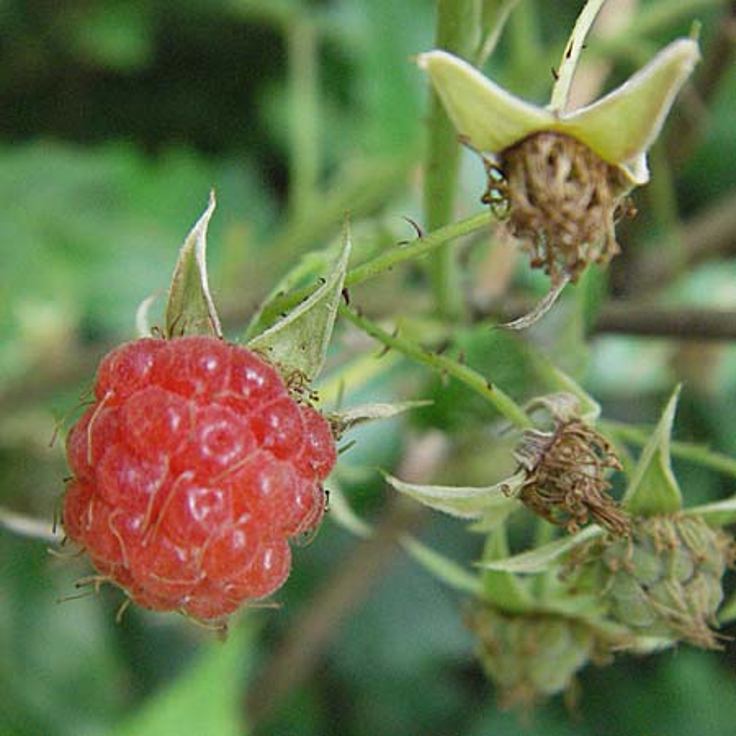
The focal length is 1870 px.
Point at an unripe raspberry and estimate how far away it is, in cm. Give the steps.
Location: (195, 475)
Edges: (188, 337), (201, 619)
Apparent span = √((201 - 188)² + (619 - 337)²) = 282 px
Real span ≈ 1.5 cm
Depth = focal length × real span / apparent span = 1870 × 1.5 / 282 = 9.9 cm
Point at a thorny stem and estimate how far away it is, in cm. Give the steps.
Location: (444, 368)
Edges: (339, 308), (532, 424)
Apparent span = √((532 - 339)² + (424 - 308)²) = 225 px
Real span ≈ 1.3 cm
Depth = focal length × real span / apparent span = 1870 × 1.3 / 225 = 10.8 cm
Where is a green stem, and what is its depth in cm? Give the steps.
Location: (378, 264)
Edges: (251, 329), (489, 216)
Apparent span = √((489 - 251)² + (329 - 216)²) = 263 px
Real span ≈ 1.4 cm
Depth = focal length × real span / apparent span = 1870 × 1.4 / 263 = 10.0 cm
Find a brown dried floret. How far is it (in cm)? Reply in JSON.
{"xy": [558, 201], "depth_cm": 9.8}
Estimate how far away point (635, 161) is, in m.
0.098
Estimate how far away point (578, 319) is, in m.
0.127
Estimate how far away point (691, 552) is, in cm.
11.3
